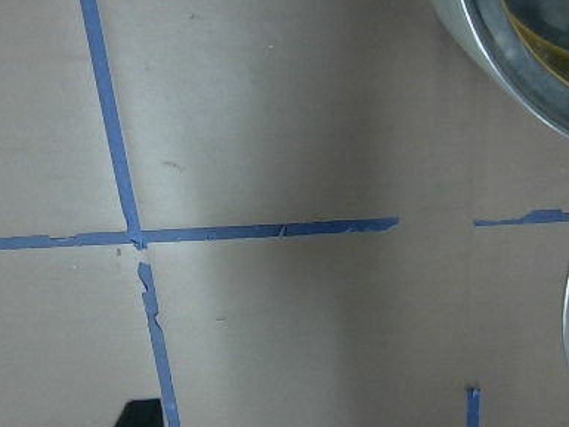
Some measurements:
The picture puts the surface at column 262, row 73 at a depth of 434 millimeters.
The segment joining the surface at column 55, row 410 and the surface at column 552, row 203 has a length of 418 millimeters.
Measured point to point, the surface at column 278, row 288 and the surface at column 492, row 148 are 183 millimeters apart.
